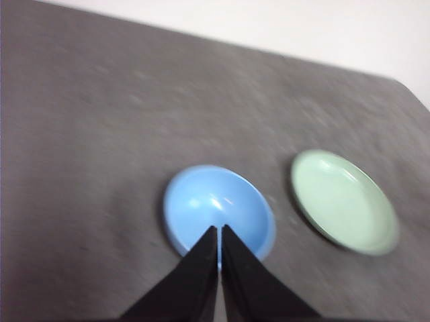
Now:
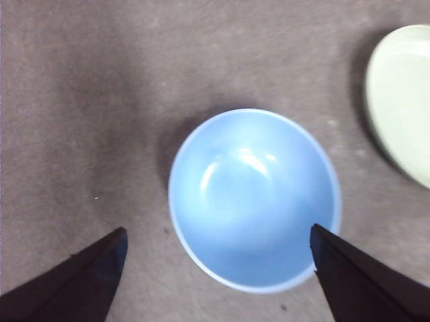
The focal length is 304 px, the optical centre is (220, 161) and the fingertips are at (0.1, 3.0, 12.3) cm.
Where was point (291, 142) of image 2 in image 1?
[244, 192]
